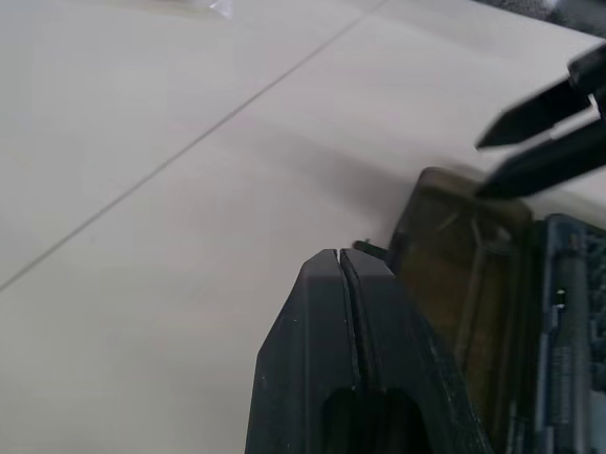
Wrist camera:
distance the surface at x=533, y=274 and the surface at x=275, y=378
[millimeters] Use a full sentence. The distance from the surface at x=533, y=274 to the surface at x=275, y=378 is 224mm.
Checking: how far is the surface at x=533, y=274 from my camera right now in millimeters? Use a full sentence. Along the camera's viewing axis, the surface at x=533, y=274 is 238mm out.
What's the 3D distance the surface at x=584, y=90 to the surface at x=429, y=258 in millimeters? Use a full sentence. Taking depth into account, the surface at x=584, y=90 and the surface at x=429, y=258 are 126mm apart.
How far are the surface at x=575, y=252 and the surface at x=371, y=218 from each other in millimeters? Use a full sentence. Between the surface at x=575, y=252 and the surface at x=371, y=218, the distance is 122mm.
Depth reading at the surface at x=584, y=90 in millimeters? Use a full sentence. The distance from the camera to the surface at x=584, y=90 comes out to 227mm.
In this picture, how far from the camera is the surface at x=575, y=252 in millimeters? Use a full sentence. The z-distance from the camera to the surface at x=575, y=252 is 244mm.
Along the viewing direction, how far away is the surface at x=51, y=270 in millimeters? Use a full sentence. In camera coordinates, the surface at x=51, y=270 has a depth of 218mm.
